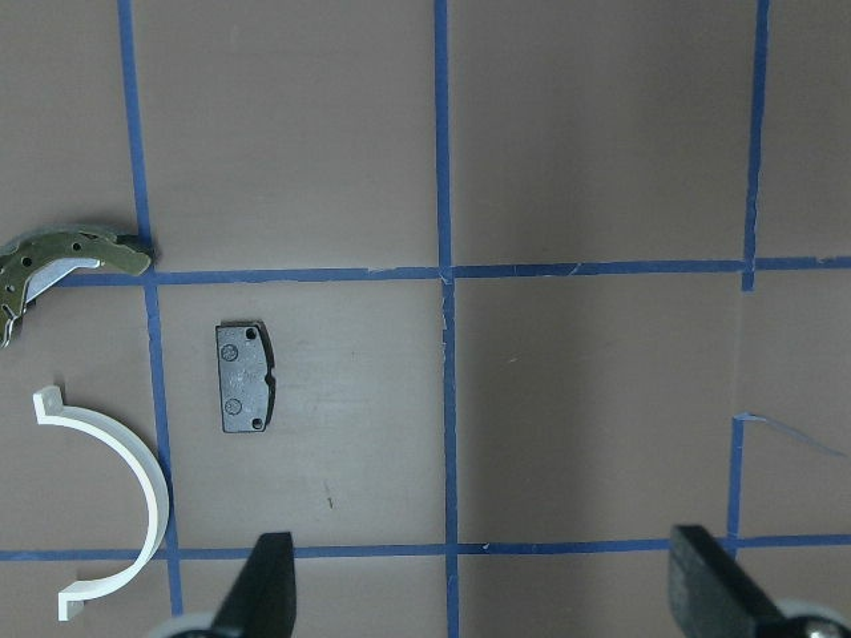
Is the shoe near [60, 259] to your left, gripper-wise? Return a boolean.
True
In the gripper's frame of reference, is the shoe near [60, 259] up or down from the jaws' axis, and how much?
2.8 inches up
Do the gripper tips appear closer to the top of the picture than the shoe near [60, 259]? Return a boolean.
False
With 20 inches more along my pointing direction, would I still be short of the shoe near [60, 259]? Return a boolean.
False
